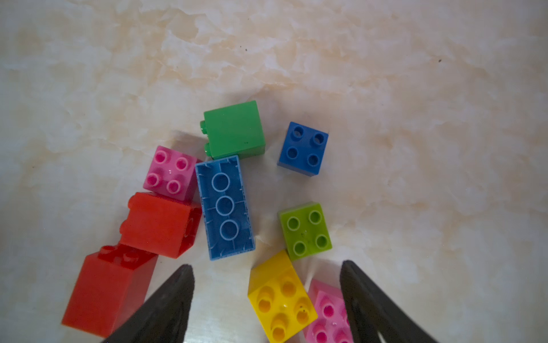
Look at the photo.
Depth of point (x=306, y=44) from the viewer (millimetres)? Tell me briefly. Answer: Estimated at 183 millimeters.
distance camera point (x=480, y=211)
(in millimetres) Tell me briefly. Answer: 167 millimeters or so.
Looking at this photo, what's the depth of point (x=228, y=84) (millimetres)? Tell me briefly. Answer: 174 millimeters or so.
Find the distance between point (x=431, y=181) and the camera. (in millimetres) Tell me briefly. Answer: Its depth is about 169 millimeters.
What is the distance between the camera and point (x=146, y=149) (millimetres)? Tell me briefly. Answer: I'd estimate 164 millimeters.
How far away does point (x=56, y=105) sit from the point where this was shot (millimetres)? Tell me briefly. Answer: It's roughly 166 millimeters from the lens.
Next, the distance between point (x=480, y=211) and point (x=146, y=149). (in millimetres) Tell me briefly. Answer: Around 293 millimeters, point to point.
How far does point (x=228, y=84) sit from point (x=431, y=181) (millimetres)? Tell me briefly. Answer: I'd say 198 millimeters.
